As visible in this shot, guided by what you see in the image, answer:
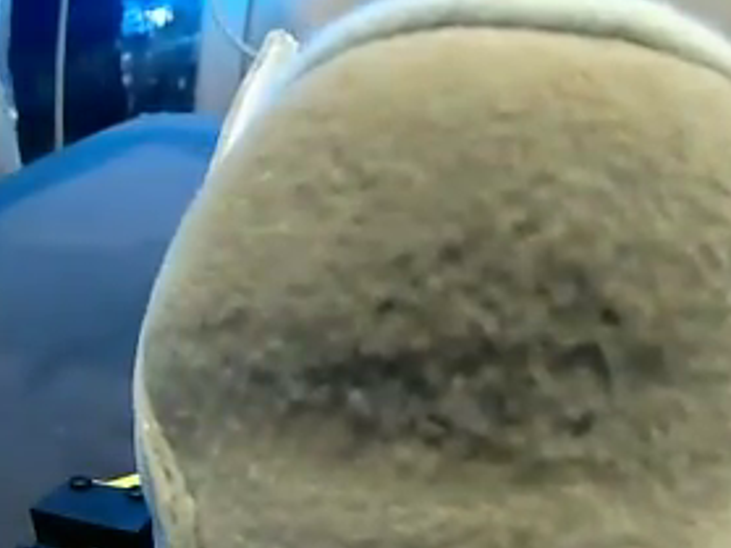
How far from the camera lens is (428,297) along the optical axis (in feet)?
0.149

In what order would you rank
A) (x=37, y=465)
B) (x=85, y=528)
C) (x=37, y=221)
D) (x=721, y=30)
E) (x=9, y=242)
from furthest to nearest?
(x=721, y=30) → (x=37, y=221) → (x=9, y=242) → (x=37, y=465) → (x=85, y=528)

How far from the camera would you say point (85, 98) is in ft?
6.162

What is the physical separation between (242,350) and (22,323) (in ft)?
0.728

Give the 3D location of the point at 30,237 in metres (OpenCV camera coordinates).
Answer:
(-0.217, -0.021, 0.309)

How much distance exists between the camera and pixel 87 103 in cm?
189.1

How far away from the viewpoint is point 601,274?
43 mm

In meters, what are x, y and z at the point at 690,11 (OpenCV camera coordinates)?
(1.097, -0.904, 1.499)

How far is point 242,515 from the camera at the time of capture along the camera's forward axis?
4.9cm

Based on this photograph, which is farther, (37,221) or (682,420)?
(37,221)

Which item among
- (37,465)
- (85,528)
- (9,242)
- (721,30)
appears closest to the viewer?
(85,528)

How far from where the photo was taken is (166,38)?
1.900 metres

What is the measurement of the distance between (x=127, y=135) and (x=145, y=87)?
5.002 ft

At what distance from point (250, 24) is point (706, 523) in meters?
1.964

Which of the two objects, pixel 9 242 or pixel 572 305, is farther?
pixel 9 242

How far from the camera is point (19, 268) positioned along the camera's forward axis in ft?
0.878

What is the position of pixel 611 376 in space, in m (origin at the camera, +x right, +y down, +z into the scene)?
(0.021, 0.009, 0.043)

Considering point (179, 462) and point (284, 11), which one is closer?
point (179, 462)

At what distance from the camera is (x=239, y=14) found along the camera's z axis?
174.4cm

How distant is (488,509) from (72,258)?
0.991 feet

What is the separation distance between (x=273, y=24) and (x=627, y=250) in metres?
1.955

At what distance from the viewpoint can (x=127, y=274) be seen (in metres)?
0.275

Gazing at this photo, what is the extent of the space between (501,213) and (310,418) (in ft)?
0.080
